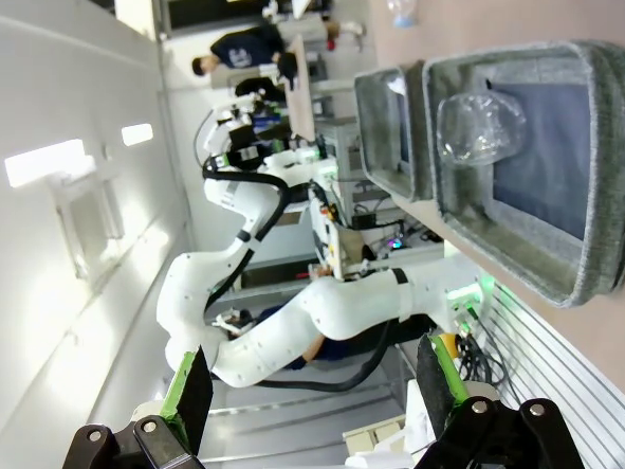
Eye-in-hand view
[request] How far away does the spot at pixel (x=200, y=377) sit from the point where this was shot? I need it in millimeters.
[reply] About 124 millimeters.
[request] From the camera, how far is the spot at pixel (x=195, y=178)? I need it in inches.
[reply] Roughly 229.2 inches.
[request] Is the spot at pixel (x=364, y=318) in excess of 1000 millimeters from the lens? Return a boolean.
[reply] False
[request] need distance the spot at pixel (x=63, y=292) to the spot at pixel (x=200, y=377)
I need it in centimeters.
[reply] I'd say 255.2 centimeters.
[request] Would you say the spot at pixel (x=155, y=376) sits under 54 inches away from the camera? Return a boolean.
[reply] False
